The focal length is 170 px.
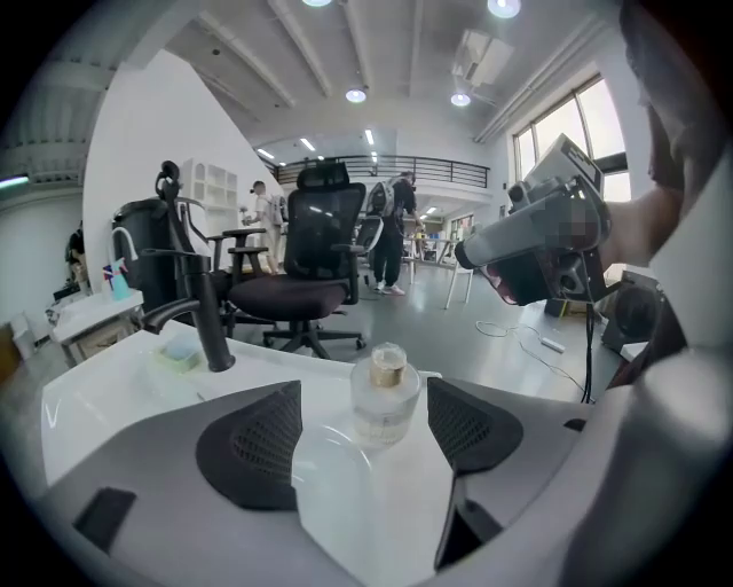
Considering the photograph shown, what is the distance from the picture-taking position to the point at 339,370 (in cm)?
25.1

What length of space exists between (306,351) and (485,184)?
683.0 cm

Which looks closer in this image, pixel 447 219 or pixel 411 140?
pixel 411 140

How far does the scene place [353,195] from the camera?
92.1 cm

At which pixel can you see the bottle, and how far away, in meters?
(384,394), 0.134 meters

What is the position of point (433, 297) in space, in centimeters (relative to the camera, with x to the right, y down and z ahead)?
(90.7, 3.3, 217.3)

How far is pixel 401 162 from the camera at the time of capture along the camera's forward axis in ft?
15.337

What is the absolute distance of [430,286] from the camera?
271.4 centimetres

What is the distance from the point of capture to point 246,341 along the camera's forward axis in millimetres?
1078

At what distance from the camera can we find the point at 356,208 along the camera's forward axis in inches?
36.25

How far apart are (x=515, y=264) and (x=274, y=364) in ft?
1.126

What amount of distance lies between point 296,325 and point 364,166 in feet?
19.603

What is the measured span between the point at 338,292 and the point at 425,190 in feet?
18.344

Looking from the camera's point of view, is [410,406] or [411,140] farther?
[411,140]

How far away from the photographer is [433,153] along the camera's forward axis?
440.6 cm

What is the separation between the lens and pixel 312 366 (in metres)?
0.255

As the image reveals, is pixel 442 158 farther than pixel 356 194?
Yes

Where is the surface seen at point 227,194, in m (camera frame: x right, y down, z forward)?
(-2.292, -1.689, 2.194)
